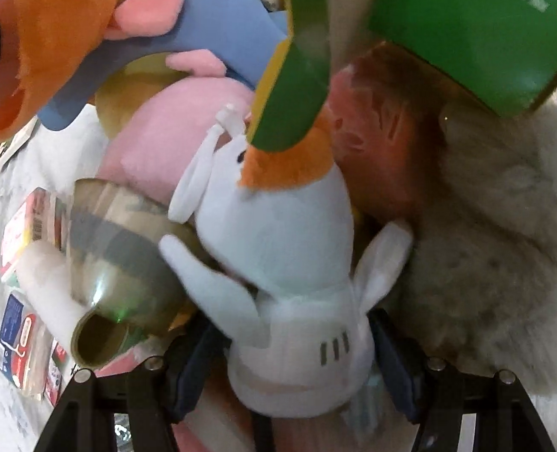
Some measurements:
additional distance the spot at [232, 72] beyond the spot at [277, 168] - 2.2 inches
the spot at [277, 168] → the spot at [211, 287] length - 1.6 inches
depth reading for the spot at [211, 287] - 3.0 inches
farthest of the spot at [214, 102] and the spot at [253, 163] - the spot at [214, 102]
